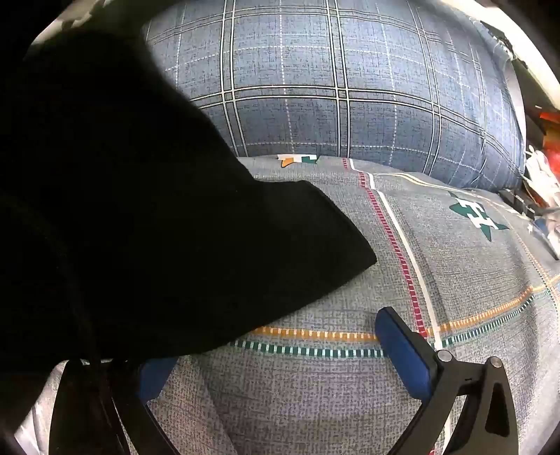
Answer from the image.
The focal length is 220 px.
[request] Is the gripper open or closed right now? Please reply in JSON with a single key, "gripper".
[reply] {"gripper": "open"}
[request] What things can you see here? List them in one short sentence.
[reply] I can see a plaid pillow, a grey cover with coloured stitching and star patches, a large black shape on the left, and the gripper's fingers.
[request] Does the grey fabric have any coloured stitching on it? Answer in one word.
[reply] Yes
[request] How far does the blue-grey plaid pillow at (333,88) lie from the point of view of this shot? No need to be exact.
[reply] Approx. 0.23 m.
